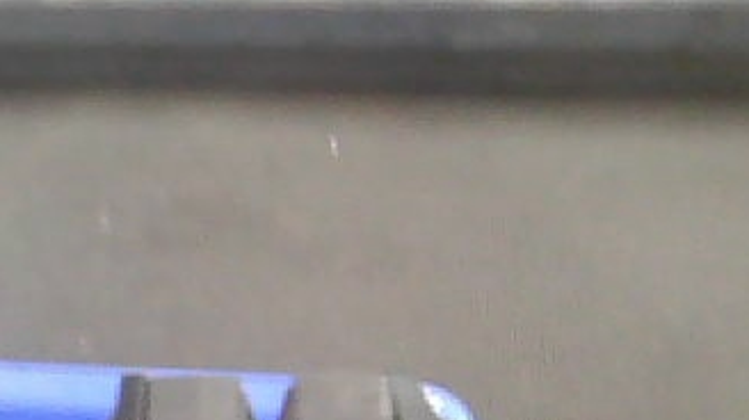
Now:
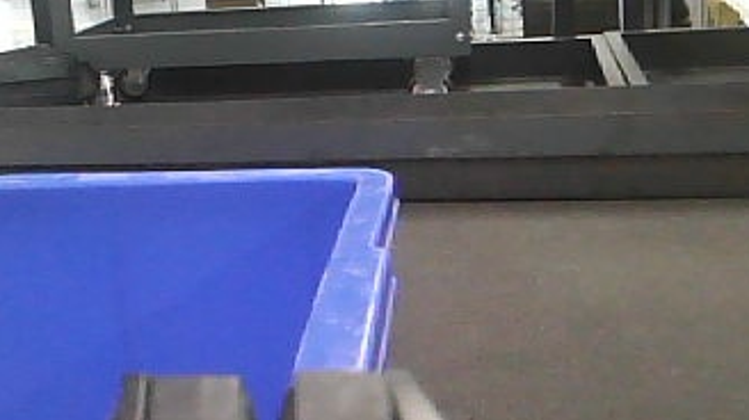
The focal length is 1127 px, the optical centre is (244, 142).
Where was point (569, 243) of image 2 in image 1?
[631, 185]
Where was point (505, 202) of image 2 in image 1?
[546, 98]
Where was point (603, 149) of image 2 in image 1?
[674, 40]
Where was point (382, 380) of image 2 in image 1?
on the gripper
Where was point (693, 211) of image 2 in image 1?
out of view
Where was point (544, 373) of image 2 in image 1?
out of view
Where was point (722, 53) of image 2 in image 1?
out of view
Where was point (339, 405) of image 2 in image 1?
on the gripper
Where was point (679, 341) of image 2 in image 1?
out of view
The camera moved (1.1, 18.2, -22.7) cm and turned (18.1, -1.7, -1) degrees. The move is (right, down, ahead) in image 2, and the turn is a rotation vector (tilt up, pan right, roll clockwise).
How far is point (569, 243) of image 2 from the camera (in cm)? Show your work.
Same point in image 1: (631, 185)
Lens distortion: small
With the camera's turn undone = (631, 185) rotated by (-18.1, 1.7, 1) degrees = (692, 569)
Shift in y = 569 - 243 = 326 px
Pixels from centre = 569 - 142 = 427 px
Depth = (focal length * move down - pixels from centre * move ahead) / shift = (1127 * 18.2 - 427 * (-22.7)) / 326 = (20511.4 - (-9692.9)) / 326 = 30204.3 / 326 = 92.7 cm
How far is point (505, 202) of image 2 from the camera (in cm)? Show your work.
Same point in image 1: (546, 98)
Lens distortion: small
With the camera's turn undone = (546, 98) rotated by (-18.1, 1.7, 1) degrees = (593, 469)
Shift in y = 469 - 202 = 267 px
Pixels from centre = 469 - 142 = 327 px
Depth = (focal length * move down - pixels from centre * move ahead) / shift = (1127 * 18.2 - 327 * (-22.7)) / 267 = (20511.4 - (-7422.9)) / 267 = 27934.3 / 267 = 104.6 cm
